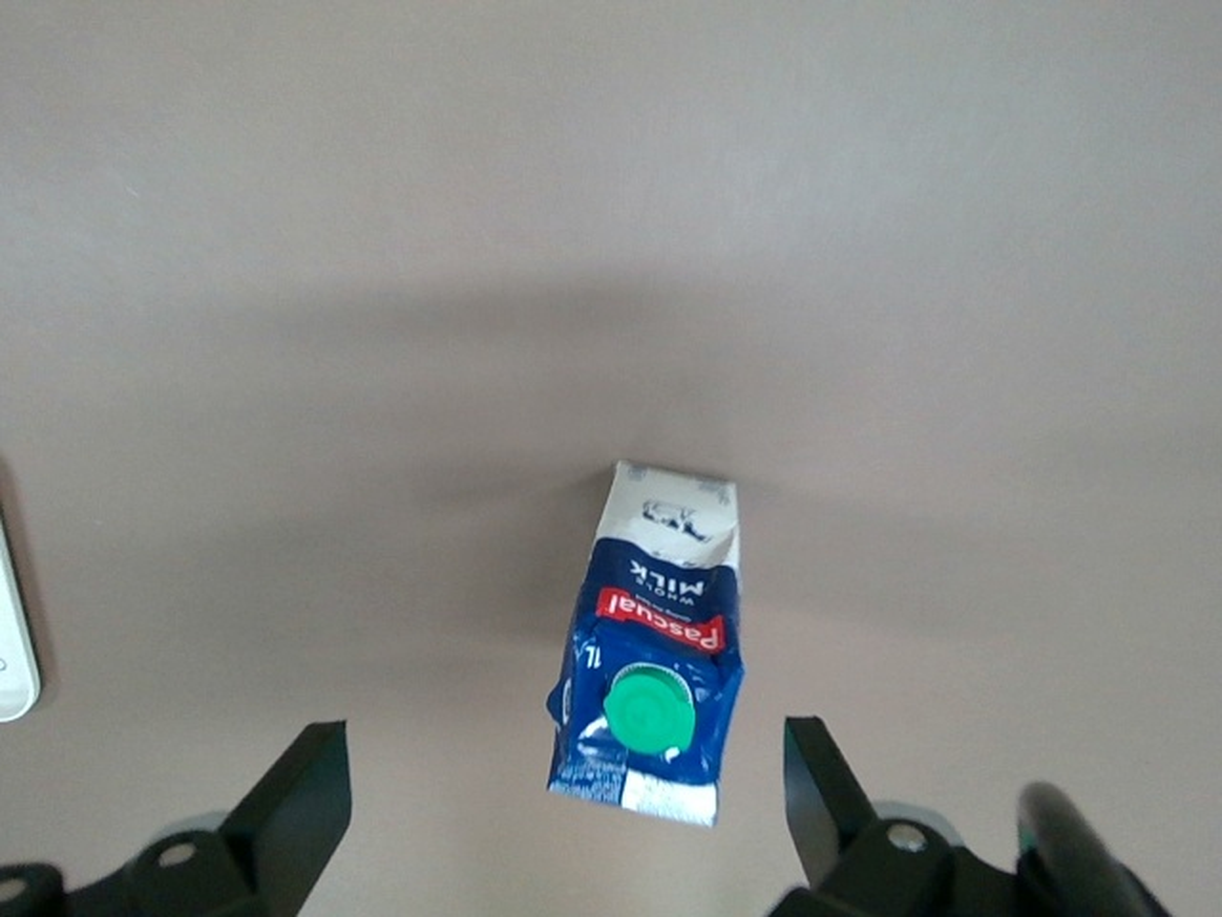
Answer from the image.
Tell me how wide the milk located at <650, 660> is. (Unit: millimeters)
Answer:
Approx. 74 mm.
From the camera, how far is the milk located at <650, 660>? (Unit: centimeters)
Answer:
Approx. 29.7 cm.
